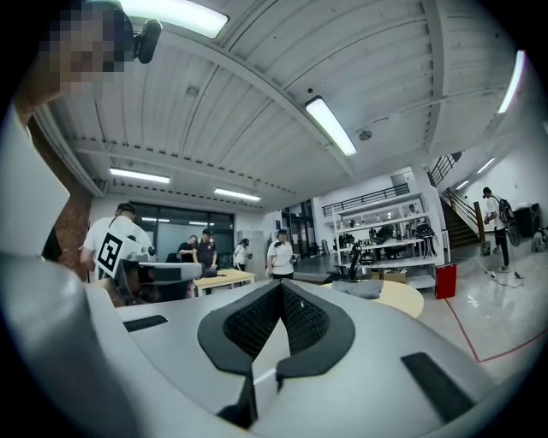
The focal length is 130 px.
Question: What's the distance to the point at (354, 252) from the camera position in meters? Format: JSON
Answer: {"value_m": 1.99}

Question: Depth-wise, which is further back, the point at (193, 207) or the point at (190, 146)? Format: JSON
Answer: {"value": "point at (193, 207)"}

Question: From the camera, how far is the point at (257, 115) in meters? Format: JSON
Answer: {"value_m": 1.44}

